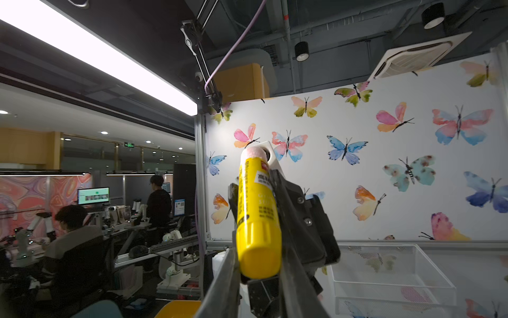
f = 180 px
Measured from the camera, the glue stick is nine centimetres away.
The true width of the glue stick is two centimetres.
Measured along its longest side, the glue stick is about nine centimetres.
